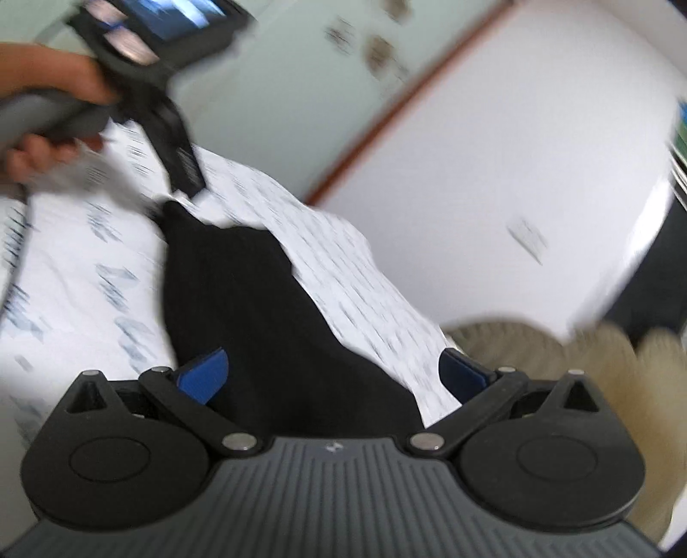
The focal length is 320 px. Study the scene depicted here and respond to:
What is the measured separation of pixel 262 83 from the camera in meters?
0.81

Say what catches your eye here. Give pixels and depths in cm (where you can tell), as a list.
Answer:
- white bed sheet (77, 265): 13.5 cm
- black pants (267, 308)

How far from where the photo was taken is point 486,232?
3.608ft

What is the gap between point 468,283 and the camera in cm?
109.6

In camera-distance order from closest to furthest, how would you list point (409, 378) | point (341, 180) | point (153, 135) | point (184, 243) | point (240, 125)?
point (153, 135), point (184, 243), point (409, 378), point (240, 125), point (341, 180)

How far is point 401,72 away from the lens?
1.16 m

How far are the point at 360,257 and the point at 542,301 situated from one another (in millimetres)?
735

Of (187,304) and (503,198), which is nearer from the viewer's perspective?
(187,304)

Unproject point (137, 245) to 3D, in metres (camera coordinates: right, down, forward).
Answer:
(-0.147, -0.027, 0.195)

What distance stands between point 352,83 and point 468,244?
29.62 inches

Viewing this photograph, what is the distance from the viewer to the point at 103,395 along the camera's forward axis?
2.44 inches

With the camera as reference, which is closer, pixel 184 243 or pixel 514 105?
pixel 184 243

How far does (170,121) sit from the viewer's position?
0.18 meters

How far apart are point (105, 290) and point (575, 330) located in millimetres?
1274

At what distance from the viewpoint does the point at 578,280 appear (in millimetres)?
944

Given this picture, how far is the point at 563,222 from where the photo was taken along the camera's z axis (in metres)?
0.99

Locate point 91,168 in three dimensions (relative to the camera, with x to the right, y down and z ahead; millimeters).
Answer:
(-211, -96, 193)

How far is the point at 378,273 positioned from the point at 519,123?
3.329 feet
